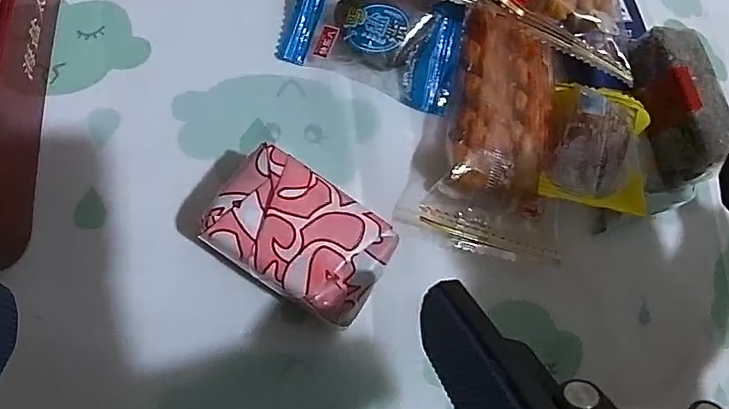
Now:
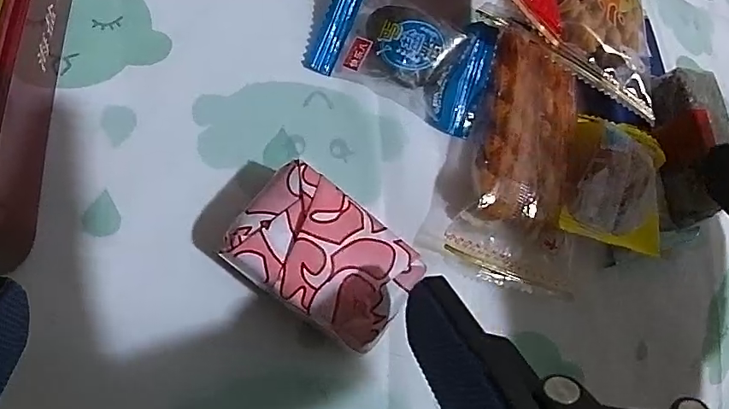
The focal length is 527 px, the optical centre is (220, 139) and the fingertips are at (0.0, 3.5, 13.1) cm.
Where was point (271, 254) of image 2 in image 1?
[243, 231]
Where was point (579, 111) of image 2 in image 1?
[557, 80]
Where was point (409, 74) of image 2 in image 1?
[376, 56]
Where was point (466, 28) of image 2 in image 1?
[432, 8]
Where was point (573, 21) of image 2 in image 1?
out of view
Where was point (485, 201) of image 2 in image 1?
[457, 171]
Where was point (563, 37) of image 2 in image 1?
[529, 6]
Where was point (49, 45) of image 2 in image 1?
[36, 56]
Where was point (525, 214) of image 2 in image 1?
[500, 182]
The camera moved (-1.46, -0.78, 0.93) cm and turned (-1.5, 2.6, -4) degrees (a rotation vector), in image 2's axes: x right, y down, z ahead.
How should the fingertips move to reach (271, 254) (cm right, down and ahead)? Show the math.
Same point in image 1: (243, 231)
Lens distortion: small
Corrected for the turn = (243, 231) rotated by (1.5, -2.6, 4) degrees = (213, 217)
Shift in x = 213 - 271 = -58 px
Pixels from centre = 213 - 220 = -7 px
Depth = (focal length · move right - pixels from centre · move ahead) / shift = (527 · (-1.46) - (-7) · 0.93) / (-58) = (-769.42 - (-6.51)) / (-58) = -762.91 / (-58) = 13.2 cm
Right of the camera = (x - centre x) · depth / focal length = (271 - 220) · 13.2 / 527 = 1.3 cm
Down from the camera = (y - centre y) · depth / focal length = (254 - 139) · 13.2 / 527 = 2.9 cm
From the fingertips = (right, down, depth) - fingertips = (1.3, 2.9, 13.2) - (0.0, 3.5, 13.1) = (1.3, -0.6, 0.1) cm
Between the fingers? yes
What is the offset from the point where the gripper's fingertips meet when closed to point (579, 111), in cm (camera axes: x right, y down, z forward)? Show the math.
Same point in image 1: (557, 80)
Lens distortion: too large to triangulate
Depth by eye ≈ 17.2 cm
Right of the camera ≈ 14.1 cm
Down from the camera ≈ -1.1 cm
From the fingertips = (right, down, depth) - fingertips = (14.1, -1.1, 17.2) - (0.0, 3.5, 13.1) = (14.1, -4.6, 4.1) cm
Between the fingers? no
